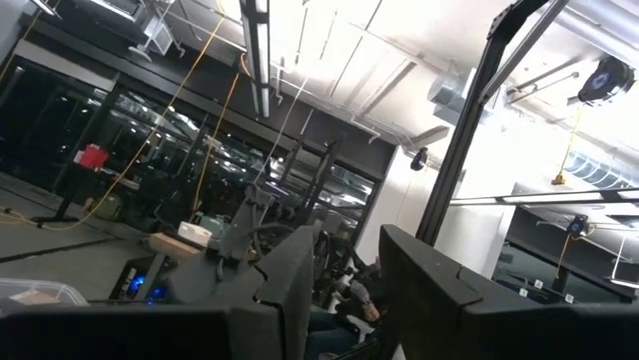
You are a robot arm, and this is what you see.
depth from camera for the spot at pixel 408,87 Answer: around 368 cm
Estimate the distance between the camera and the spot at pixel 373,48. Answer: around 328 cm
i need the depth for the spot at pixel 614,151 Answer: around 318 cm
